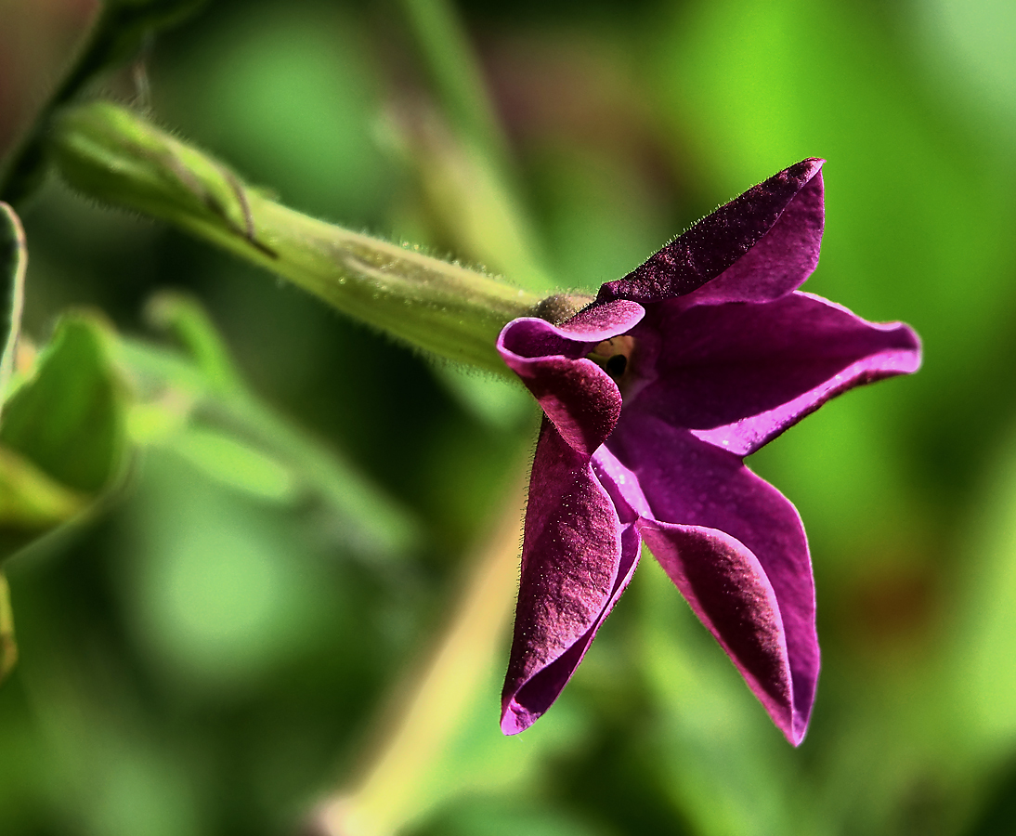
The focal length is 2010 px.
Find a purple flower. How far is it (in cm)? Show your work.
Pixel: (684, 444)
Opposite edges: (530, 724), (782, 172)
Size in pixels = √((782 − 530)² + (724 − 172)²) = 607 px
Actual size ≈ 4.4 cm
Distance from the camera = focal length × actual size / size in pixels = 2010 × 4.4 / 607 = 14.6 cm
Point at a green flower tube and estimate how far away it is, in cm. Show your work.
Pixel: (292, 240)
Opposite edges: (52, 134), (564, 317)
Size in pixels = √((564 − 52)² + (317 − 134)²) = 544 px
Actual size ≈ 4.2 cm
Distance from the camera = focal length × actual size / size in pixels = 2010 × 4.2 / 544 = 15.5 cm
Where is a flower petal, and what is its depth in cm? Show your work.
Pixel: (738, 517)
Opposite edges: (635, 411), (818, 670)
Size in pixels = √((818 − 635)² + (670 − 411)²) = 317 px
Actual size ≈ 2.3 cm
Distance from the camera = focal length × actual size / size in pixels = 2010 × 2.3 / 317 = 14.6 cm
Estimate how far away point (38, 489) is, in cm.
16.3
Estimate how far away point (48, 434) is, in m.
0.17
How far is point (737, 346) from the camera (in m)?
0.15
